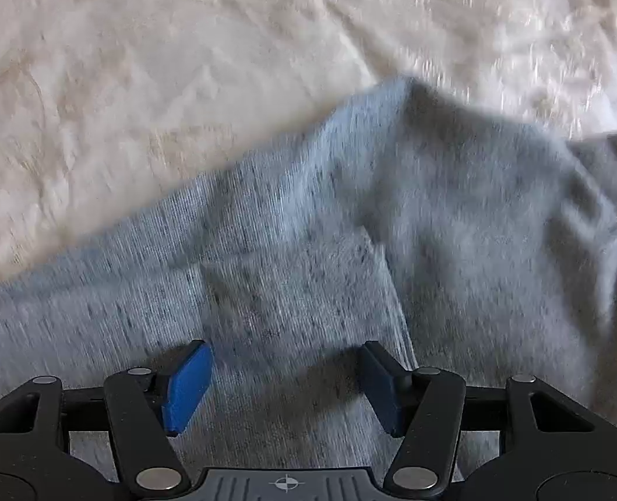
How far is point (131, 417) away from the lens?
0.253ft

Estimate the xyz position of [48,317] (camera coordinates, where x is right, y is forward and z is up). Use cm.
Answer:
(-9.6, 13.9, -2.5)

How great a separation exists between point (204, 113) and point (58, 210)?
8.2 cm

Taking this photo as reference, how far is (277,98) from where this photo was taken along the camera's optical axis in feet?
0.638

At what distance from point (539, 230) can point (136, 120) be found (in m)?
0.189

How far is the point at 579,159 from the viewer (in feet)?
0.553

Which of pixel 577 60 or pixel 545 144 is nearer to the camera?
pixel 545 144

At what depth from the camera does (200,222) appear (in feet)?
0.510

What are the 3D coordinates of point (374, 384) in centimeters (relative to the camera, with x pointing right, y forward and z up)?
(1.9, 11.8, -3.8)

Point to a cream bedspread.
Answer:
[115,37]

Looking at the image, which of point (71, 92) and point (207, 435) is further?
point (71, 92)

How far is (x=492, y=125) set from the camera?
167mm

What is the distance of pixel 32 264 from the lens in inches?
6.59

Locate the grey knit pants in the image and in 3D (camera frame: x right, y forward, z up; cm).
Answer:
(464,223), at (6.0, 16.0, 1.1)

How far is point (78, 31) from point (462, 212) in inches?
9.86

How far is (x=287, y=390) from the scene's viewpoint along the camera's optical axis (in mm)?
139

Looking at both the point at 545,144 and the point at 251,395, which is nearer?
the point at 251,395

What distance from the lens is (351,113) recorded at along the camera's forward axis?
0.559ft

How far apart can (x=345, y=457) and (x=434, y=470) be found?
7.6 centimetres
